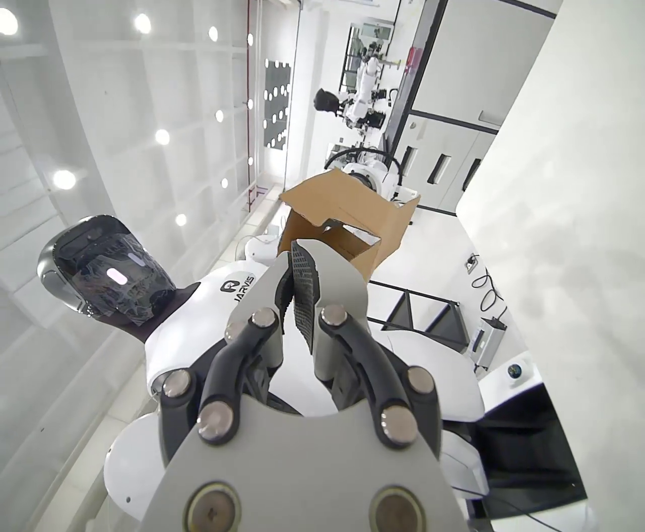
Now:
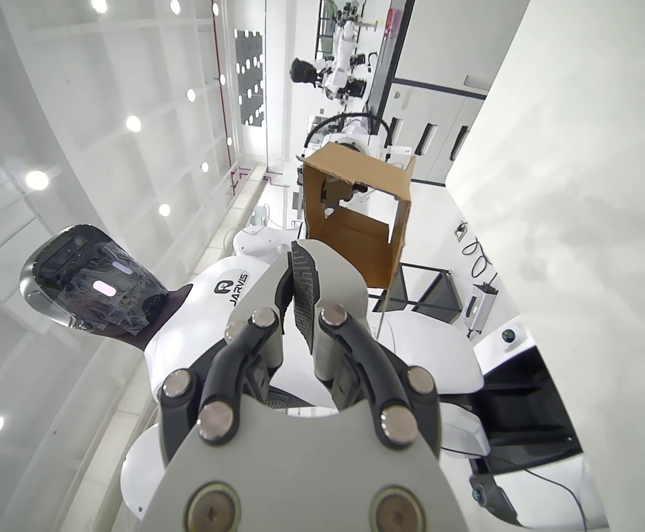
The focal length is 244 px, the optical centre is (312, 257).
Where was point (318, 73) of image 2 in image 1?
[340, 104]
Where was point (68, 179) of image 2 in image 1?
[94, 182]
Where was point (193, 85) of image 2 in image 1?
[222, 107]
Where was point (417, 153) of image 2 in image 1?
[430, 182]
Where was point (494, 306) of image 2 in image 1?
[502, 342]
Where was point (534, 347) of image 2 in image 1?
[541, 384]
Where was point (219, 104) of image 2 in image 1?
[245, 126]
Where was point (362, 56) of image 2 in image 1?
[383, 91]
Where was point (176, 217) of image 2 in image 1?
[191, 227]
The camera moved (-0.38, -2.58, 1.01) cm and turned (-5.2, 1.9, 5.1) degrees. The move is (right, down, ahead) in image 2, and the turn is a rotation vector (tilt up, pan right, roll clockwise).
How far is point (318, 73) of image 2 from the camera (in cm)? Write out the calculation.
Match in image 1: (340, 104)
Lens distortion: too large to triangulate
Depth ~ 206.8 cm
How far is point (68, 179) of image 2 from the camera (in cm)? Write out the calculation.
Match in image 1: (94, 182)
Lens distortion: too large to triangulate
Depth ~ 345.4 cm
